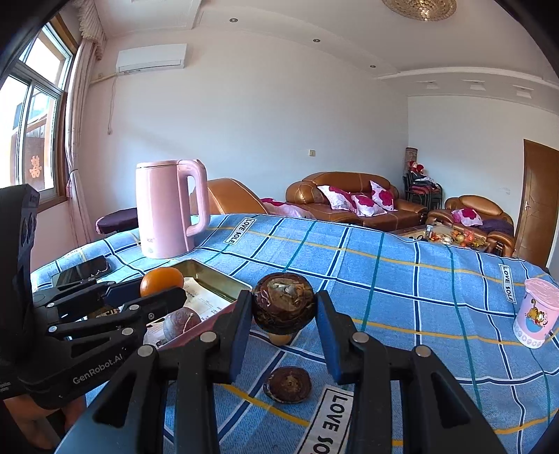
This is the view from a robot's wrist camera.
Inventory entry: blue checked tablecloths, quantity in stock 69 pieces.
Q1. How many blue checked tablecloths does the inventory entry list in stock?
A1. The entry lists 69 pieces in stock.

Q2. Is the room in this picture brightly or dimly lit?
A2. The room is brightly lit.

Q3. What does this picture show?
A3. A black gripper holds a round dark brown fruit above a table covered with a checked blue cloth, in a room with leather sofas.

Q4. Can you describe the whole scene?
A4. Black gripper jaws hold a dark round fruit over a table with a blue checked cloth, where there is also a pink kettle, a tray of round items and a patterned cup. Behind the table are brown leather sofas with pink and white cushions. A window with a curtain is on the left, and an air conditioner is mounted on the pale wall.

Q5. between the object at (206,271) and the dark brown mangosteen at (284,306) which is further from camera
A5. object at (206,271)

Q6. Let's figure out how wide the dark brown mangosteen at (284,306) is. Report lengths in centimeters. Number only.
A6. 3.7

